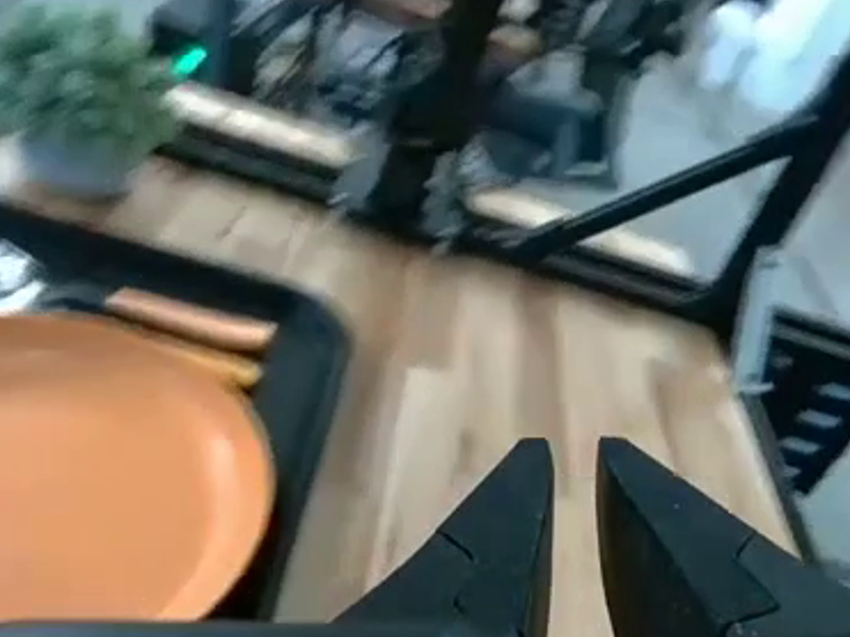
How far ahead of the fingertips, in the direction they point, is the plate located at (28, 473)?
approx. 9.8in
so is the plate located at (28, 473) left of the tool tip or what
yes
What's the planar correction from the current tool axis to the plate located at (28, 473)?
10.7in to the left; 5.6in down
